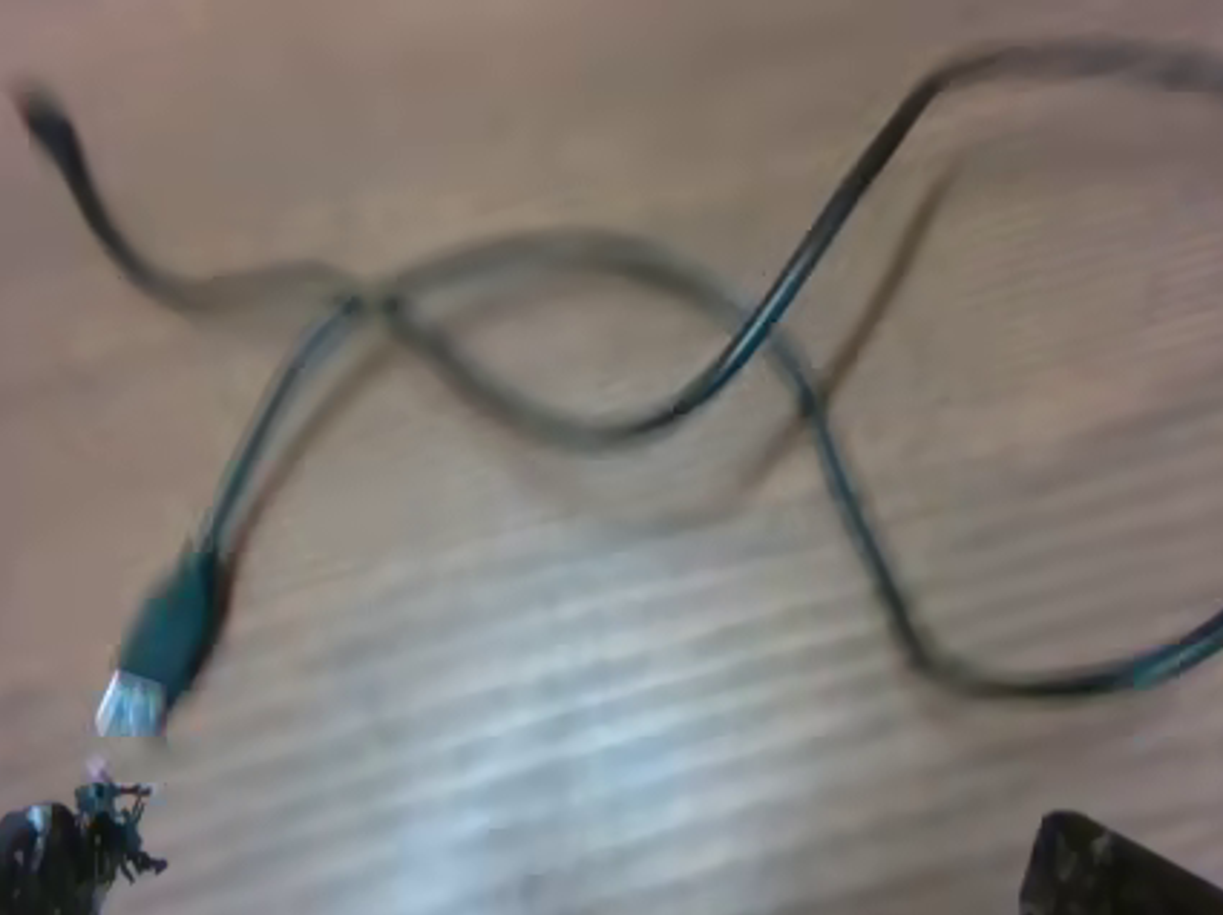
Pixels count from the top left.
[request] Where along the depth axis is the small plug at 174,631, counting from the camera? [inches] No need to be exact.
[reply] approximately 10 inches
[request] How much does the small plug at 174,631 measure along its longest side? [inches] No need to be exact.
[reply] approximately 2 inches
